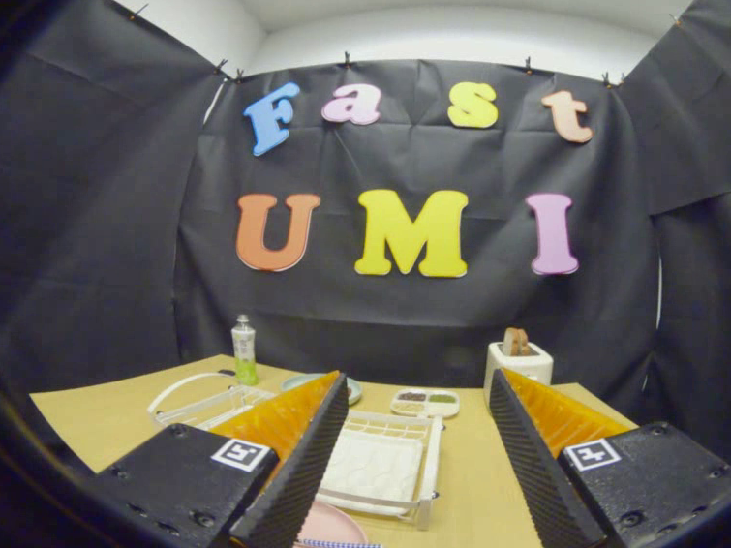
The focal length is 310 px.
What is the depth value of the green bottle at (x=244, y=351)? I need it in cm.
71.7 centimeters.
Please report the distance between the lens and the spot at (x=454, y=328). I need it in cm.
89.0 centimeters.
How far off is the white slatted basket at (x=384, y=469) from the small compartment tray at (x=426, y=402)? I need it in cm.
roughly 31.2 centimeters
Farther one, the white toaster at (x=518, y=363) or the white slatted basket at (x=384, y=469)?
That's the white toaster.
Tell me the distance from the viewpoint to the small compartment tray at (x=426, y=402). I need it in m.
The small compartment tray at (x=426, y=402) sits about 0.668 meters away.
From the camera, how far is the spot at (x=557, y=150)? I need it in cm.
Close to 87.6 centimeters.
